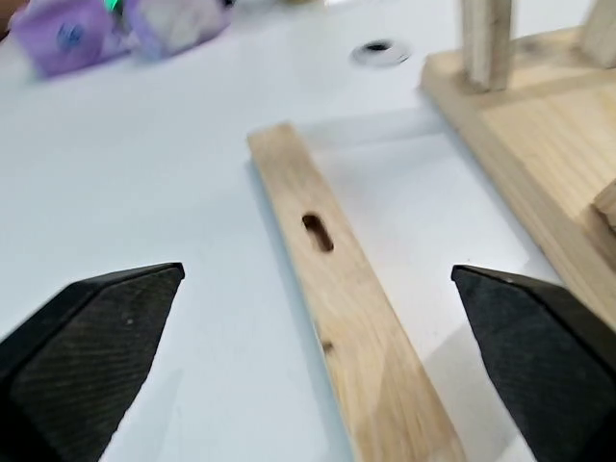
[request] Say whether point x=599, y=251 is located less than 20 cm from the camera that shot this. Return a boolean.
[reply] True
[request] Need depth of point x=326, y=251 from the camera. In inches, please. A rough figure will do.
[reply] 6 in or so.
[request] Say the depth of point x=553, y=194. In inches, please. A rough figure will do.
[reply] Its depth is about 6 in.
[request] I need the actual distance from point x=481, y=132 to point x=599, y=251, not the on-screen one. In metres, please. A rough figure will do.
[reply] Around 0.10 m.
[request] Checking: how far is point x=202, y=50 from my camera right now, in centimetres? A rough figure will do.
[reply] 35 cm or so.
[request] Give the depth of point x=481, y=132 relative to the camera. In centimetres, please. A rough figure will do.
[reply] Estimated at 19 cm.
